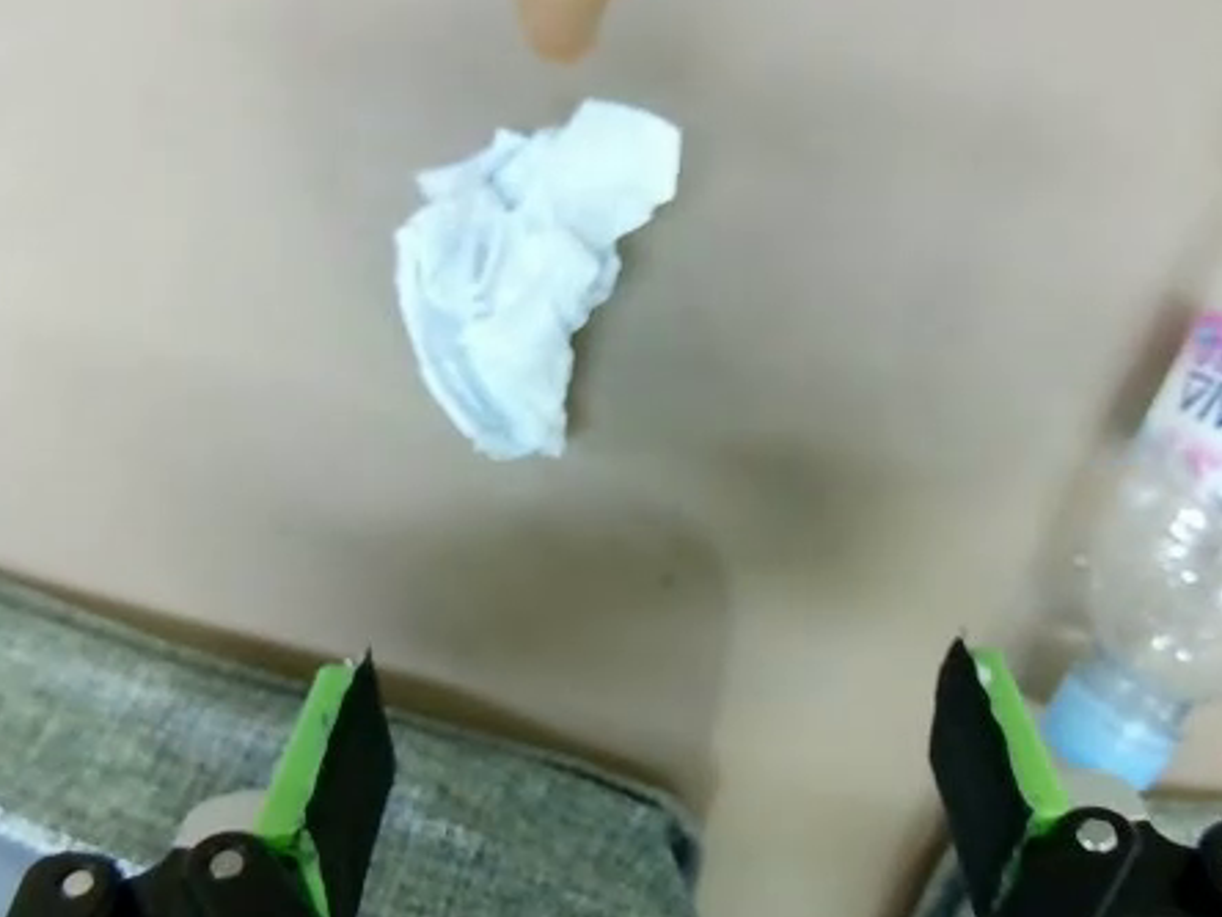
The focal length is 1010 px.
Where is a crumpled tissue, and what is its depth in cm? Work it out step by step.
Position in the image: (518, 271)
Opposite edges: (446, 414), (581, 104)
Span in the image = sqrt((581 - 446)^2 + (414 - 104)^2) = 338 px
Physical span ≈ 6.4 cm
Depth = focal length * physical span / span in the image = 1010 * 6.4 / 338 = 19.1 cm
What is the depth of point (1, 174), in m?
0.211
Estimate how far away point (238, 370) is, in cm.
21.7
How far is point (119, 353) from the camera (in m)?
0.218
